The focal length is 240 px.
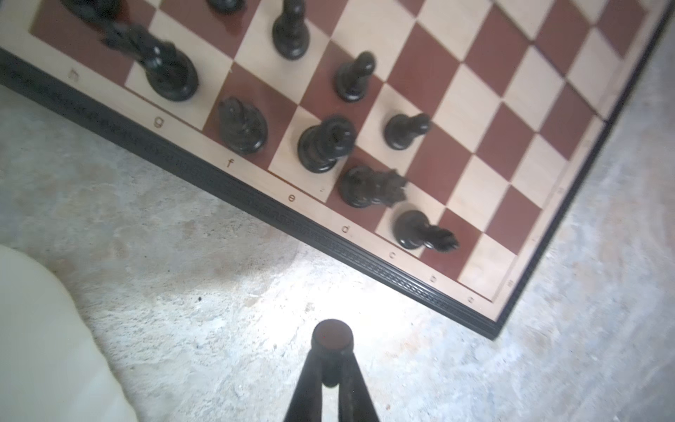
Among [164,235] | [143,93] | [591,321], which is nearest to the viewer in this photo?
[143,93]

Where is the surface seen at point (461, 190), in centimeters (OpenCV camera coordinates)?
(7.7, -1.8, 13.4)

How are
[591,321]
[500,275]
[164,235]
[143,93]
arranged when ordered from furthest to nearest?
[591,321]
[500,275]
[164,235]
[143,93]

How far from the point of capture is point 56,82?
0.293 ft

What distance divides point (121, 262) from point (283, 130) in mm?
101

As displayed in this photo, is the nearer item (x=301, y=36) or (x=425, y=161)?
(x=301, y=36)

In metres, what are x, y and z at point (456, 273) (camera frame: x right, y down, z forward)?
(0.079, 0.027, 0.142)

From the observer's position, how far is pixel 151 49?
0.074 meters

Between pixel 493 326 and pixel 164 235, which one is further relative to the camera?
pixel 493 326

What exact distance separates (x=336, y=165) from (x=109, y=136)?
0.316ft

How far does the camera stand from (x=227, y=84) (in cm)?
10.1

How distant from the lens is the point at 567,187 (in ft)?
0.492

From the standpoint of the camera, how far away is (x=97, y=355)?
0.373 ft

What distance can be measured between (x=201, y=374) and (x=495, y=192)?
19.8cm

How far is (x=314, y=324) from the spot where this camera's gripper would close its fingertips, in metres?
0.052

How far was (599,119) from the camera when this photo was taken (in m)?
0.147

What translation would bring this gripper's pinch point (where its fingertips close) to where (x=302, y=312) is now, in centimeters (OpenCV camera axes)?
(-1.3, -0.1, 4.8)

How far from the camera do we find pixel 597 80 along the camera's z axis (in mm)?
142

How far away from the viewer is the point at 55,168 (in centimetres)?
10.6

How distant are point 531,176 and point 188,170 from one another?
19.0cm

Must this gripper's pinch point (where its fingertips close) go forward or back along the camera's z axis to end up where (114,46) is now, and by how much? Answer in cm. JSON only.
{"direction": "back", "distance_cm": 2.3}

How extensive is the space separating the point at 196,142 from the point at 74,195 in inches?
2.54

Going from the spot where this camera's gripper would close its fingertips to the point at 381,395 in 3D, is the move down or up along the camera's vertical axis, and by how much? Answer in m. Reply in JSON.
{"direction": "down", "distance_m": 0.061}

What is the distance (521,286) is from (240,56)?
20.4cm

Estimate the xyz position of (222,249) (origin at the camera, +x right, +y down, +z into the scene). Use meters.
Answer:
(-0.056, 0.012, 0.127)

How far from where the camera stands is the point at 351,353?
0.279ft
